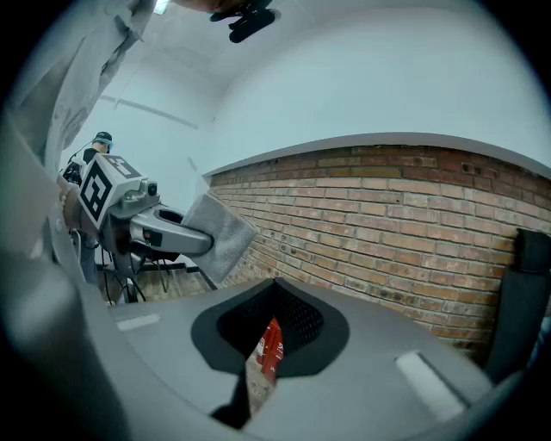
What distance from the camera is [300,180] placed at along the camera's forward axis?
2.510 feet

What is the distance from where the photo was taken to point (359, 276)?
1.654ft

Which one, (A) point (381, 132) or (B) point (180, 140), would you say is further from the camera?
(B) point (180, 140)

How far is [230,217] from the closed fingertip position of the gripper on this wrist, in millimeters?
90

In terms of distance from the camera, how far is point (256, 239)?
0.968 m

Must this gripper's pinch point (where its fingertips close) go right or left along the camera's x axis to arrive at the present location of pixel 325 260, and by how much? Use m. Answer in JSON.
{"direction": "right", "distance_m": 0.257}

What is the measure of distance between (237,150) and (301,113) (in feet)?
2.060

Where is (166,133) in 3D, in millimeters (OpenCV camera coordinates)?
(-1462, -1115, 1244)

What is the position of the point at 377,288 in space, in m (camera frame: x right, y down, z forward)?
(0.441, 0.312, 0.443)

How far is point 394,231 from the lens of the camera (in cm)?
43.2

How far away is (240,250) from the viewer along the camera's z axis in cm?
15.8

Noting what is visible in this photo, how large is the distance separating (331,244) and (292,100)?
2.990 feet

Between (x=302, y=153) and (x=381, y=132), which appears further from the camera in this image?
(x=302, y=153)

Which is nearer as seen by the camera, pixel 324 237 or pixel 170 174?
pixel 324 237

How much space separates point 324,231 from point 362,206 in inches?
8.65

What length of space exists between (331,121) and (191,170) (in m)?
1.787

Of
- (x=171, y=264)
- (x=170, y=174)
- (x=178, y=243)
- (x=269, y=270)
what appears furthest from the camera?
(x=171, y=264)

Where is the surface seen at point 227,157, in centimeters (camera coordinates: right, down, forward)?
(-46.1, -57.3, 112.7)

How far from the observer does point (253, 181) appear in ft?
3.473

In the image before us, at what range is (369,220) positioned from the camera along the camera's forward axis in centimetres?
50.5

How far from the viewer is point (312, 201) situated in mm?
698

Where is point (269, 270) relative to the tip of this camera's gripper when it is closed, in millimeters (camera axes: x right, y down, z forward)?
(-38, 305, 745)

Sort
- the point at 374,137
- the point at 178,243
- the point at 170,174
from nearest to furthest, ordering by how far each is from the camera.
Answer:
the point at 178,243
the point at 374,137
the point at 170,174

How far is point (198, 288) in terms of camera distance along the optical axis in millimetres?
1362

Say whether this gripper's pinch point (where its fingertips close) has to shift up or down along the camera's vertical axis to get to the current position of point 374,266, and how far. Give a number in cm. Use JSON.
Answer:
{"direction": "down", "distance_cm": 15.9}

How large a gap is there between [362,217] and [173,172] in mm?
2033

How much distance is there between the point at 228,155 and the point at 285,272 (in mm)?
1109
